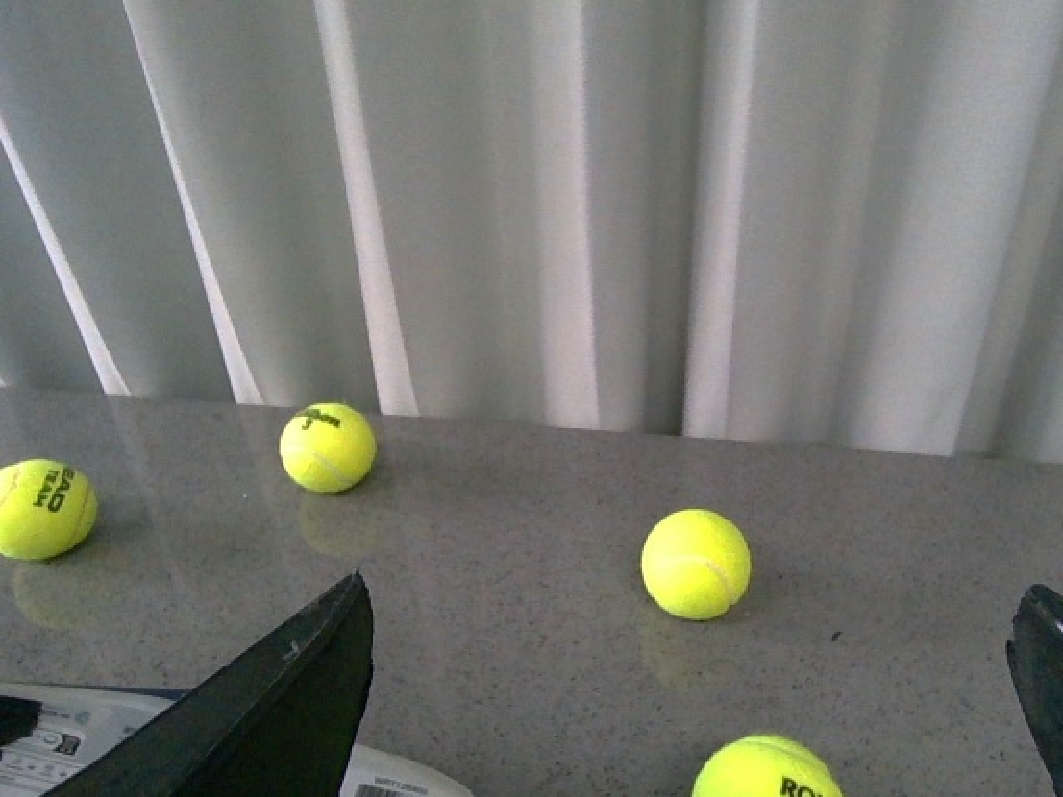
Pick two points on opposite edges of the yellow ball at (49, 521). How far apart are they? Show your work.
Physical span ≈ 6.7 cm
Edge pixels: (49, 459), (49, 557)
Span in pixels = 557 − 459 = 98 px
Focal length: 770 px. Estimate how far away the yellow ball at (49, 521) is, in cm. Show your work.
Distance = focal length × physical span ÷ span in pixels = 770 × 6.7 ÷ 98 = 52.6 cm
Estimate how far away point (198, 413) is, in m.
0.707
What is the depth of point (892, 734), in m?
0.408
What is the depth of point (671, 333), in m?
0.666
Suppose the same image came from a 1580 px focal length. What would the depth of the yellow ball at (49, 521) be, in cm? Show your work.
Distance = focal length × physical span ÷ span in pixels = 1580 × 6.7 ÷ 98 = 108.0 cm
